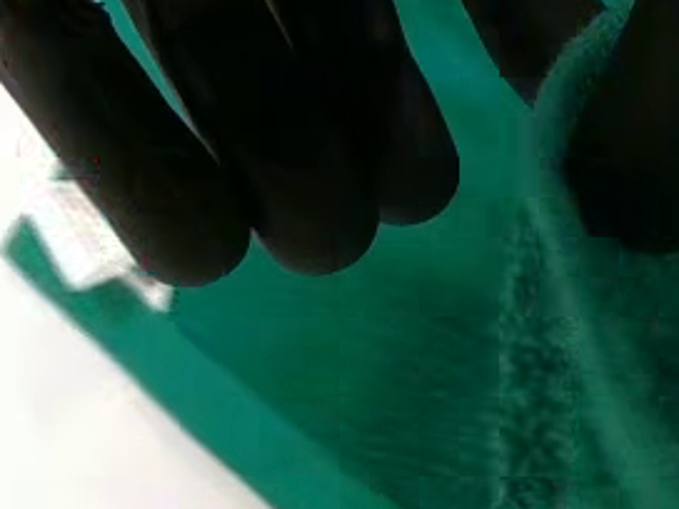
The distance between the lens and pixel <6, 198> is 41.7 cm.
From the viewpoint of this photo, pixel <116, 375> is 35.5 cm away.
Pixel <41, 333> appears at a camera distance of 37.8 cm.
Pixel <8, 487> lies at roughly 35.6 cm from the camera.
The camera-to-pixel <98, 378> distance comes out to 35.8 cm.
